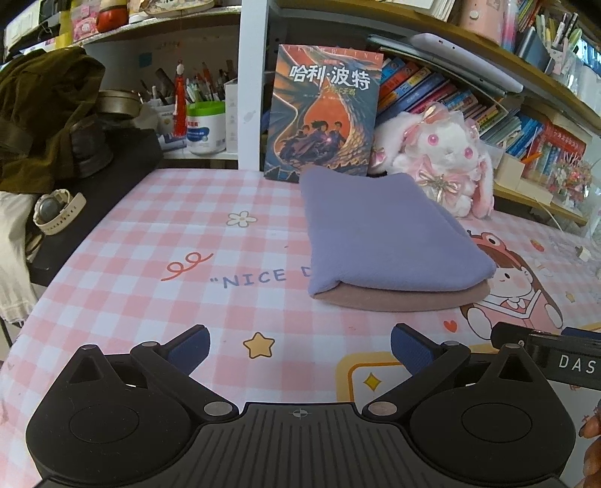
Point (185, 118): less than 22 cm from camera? No.
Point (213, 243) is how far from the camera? 31.3 cm.
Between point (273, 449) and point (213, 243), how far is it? 28.8 cm.
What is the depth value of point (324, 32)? 49.4 cm.
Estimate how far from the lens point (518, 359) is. 6.9 cm.
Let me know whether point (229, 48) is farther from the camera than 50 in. No.
